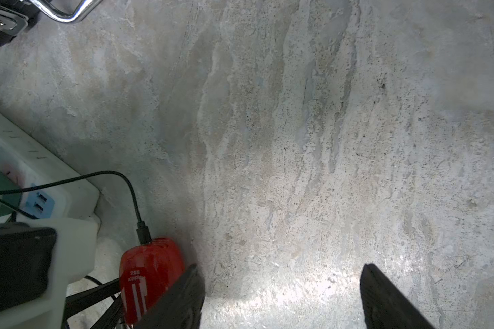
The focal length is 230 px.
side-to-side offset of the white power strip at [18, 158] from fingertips Left: 254 mm
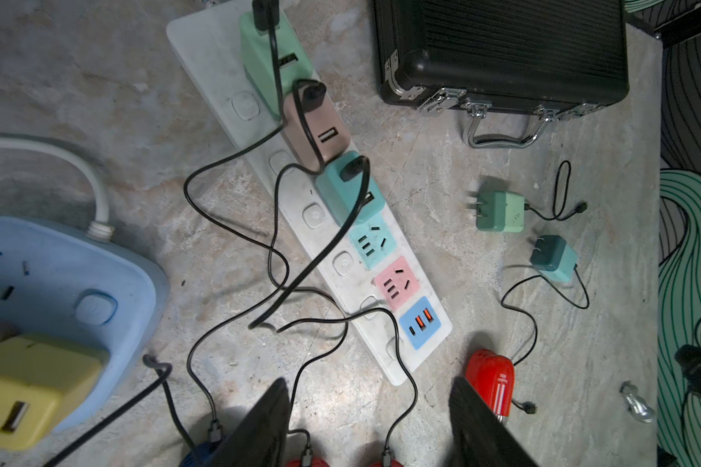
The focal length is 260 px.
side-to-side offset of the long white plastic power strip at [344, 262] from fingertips Left: 20 mm
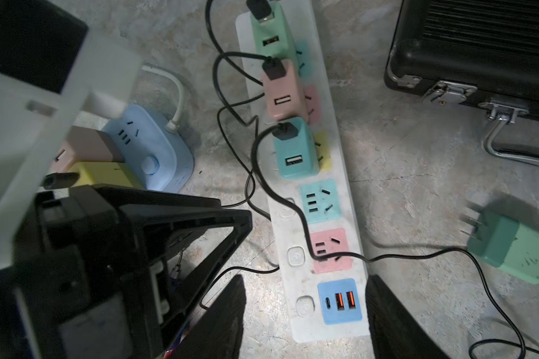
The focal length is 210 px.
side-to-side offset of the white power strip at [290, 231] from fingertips Left: 12 mm
